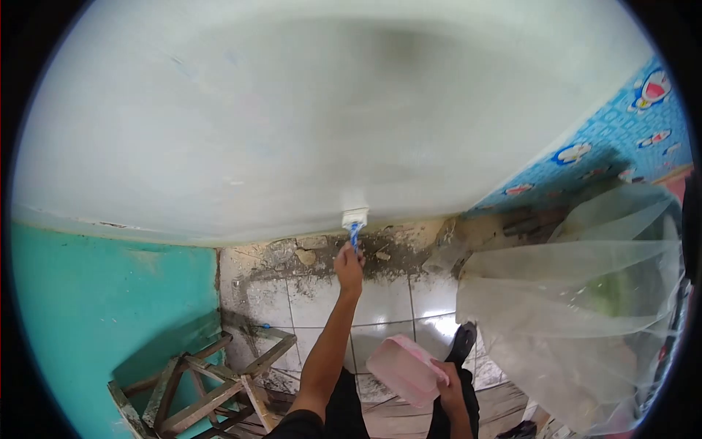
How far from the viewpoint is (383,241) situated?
1.032 m

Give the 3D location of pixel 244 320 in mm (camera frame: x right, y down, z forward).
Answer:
(-673, 558, 1150)

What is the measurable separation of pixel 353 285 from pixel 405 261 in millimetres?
575

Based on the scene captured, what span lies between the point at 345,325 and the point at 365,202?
0.308 meters

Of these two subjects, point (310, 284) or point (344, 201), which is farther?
point (310, 284)

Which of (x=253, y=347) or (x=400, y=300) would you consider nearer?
(x=400, y=300)

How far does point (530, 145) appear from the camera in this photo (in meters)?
0.310

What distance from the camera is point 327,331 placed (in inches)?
17.98

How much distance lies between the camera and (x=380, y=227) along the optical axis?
103.5 centimetres

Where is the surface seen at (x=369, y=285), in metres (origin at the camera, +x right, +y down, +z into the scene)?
(0.063, 0.271, 1.028)

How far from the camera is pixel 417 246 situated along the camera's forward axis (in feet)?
3.304

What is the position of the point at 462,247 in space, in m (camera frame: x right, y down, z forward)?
(0.490, 0.091, 0.958)

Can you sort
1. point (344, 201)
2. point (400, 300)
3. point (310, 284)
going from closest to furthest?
point (344, 201)
point (400, 300)
point (310, 284)

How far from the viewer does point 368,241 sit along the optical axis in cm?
104.0

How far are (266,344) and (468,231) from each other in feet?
4.039

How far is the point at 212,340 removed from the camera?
106.6cm

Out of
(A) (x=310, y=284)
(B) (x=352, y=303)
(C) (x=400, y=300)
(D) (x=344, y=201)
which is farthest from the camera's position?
(A) (x=310, y=284)

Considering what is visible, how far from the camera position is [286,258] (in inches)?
43.44

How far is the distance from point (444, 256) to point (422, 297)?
0.727 feet

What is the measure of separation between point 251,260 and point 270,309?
0.297 meters

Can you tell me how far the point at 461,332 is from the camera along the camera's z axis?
873 mm

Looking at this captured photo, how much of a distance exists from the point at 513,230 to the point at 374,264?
2.142ft
